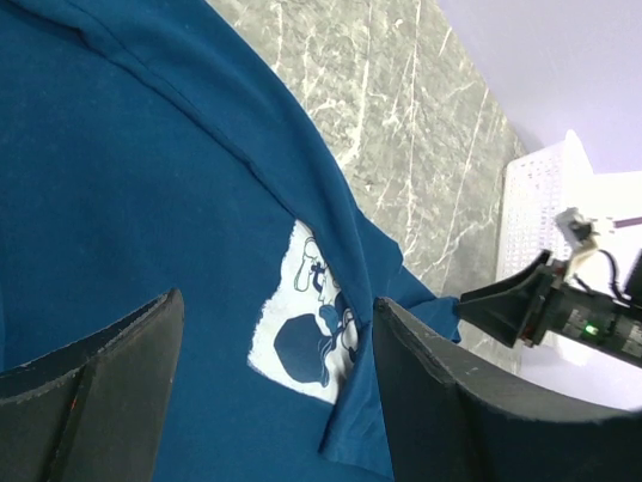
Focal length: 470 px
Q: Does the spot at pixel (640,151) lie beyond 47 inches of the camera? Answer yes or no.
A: No.
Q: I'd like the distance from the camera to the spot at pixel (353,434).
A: 17.8 inches.
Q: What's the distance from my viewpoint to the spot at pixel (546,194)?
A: 29.2 inches.
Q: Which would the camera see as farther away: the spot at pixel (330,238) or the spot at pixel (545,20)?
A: The spot at pixel (545,20).
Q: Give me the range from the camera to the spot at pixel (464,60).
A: 26.9 inches.
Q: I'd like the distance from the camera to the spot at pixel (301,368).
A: 15.4 inches.
